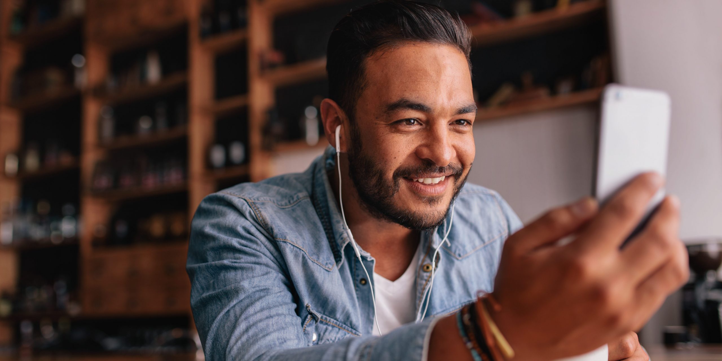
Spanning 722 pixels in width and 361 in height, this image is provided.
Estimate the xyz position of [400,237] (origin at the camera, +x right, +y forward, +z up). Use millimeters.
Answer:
(108, 1367, -155)

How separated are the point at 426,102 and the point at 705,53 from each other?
90.3 inches

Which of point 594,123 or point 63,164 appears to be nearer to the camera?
point 594,123

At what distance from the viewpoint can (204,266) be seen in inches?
41.9

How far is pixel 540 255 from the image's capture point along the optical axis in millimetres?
520

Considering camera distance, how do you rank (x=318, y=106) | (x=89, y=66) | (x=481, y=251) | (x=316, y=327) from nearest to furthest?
(x=316, y=327) < (x=481, y=251) < (x=318, y=106) < (x=89, y=66)

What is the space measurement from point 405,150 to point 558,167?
6.85 feet

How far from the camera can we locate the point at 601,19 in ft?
9.62

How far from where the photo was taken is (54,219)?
448 cm

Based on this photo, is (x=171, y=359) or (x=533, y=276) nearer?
(x=533, y=276)

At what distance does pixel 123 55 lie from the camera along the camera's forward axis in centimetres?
464

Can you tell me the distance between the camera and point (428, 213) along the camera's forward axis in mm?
1159

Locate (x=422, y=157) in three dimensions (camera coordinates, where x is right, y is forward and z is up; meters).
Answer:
(0.14, 1.11, 0.05)

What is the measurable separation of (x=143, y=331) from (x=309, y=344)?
10.5 ft

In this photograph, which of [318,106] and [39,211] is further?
[39,211]

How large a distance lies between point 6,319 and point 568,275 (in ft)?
17.5

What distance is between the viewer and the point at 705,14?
2.60m

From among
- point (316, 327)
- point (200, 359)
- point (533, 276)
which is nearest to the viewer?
point (533, 276)

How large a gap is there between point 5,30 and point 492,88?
4.76 metres

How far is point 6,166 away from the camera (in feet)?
15.6

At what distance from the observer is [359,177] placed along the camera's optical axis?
124 centimetres

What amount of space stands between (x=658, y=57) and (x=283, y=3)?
2.51 metres

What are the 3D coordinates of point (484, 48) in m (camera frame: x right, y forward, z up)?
(0.81, 3.27, 0.87)
